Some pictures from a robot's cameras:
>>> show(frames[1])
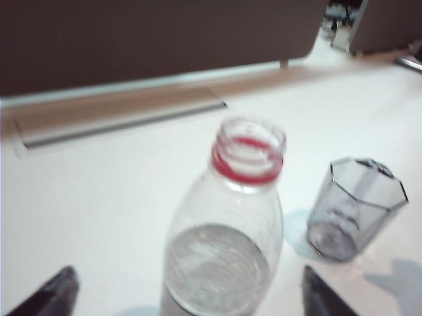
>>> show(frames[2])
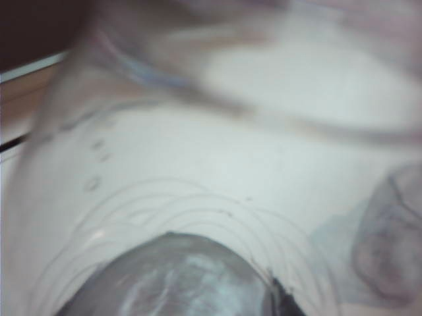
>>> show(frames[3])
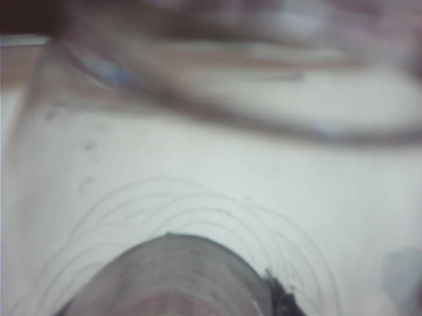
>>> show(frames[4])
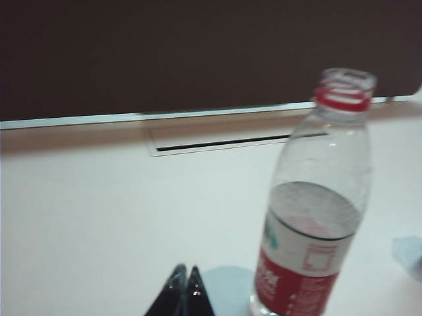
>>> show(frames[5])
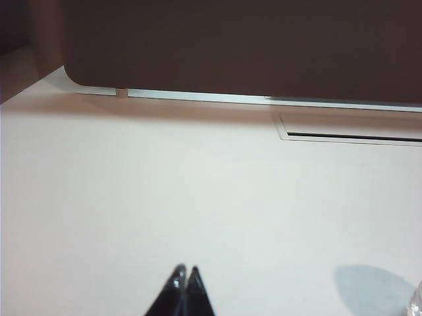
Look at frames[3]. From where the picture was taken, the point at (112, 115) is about 36.8 cm away.
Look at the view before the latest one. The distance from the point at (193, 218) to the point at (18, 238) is 20.0 cm.
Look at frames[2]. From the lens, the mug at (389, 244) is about 25.6 cm away.
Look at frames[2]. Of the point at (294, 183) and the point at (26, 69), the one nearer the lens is the point at (294, 183).
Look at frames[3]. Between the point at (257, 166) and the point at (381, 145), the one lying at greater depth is the point at (381, 145).
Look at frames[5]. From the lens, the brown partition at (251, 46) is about 54.0 cm away.
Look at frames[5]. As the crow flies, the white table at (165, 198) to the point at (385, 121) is 46.0 cm.
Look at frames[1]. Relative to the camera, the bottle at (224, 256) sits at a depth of 17.1 cm.
